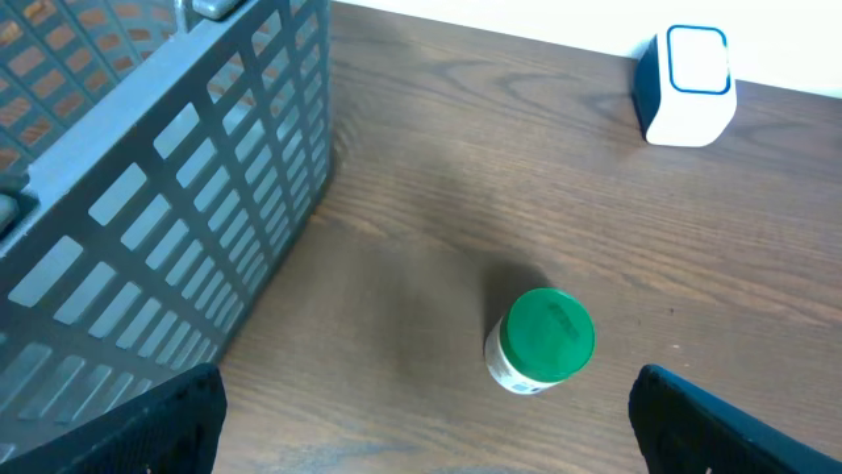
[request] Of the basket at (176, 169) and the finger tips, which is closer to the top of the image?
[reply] the basket at (176, 169)
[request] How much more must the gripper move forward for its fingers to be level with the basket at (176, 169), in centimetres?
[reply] 11.3 cm
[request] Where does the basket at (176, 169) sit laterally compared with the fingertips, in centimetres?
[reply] 11.0 cm left
